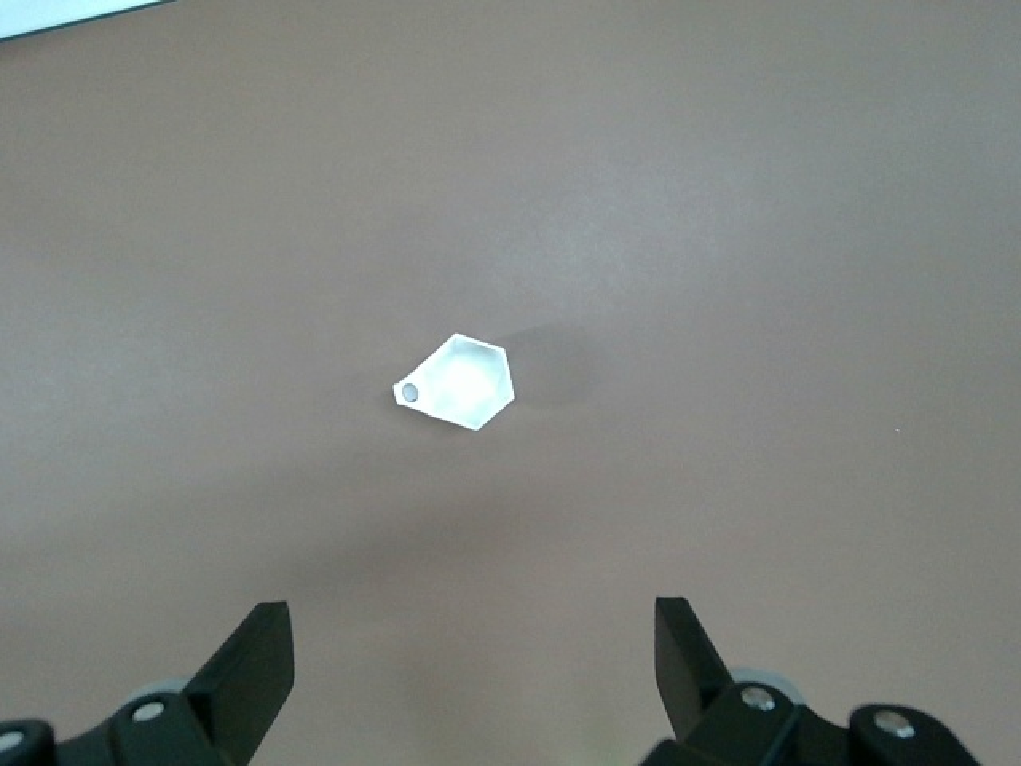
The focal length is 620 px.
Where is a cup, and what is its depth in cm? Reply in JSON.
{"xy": [461, 383], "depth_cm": 64.7}
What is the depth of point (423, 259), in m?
0.637
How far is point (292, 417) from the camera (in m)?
0.658
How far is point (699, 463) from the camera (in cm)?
64.8
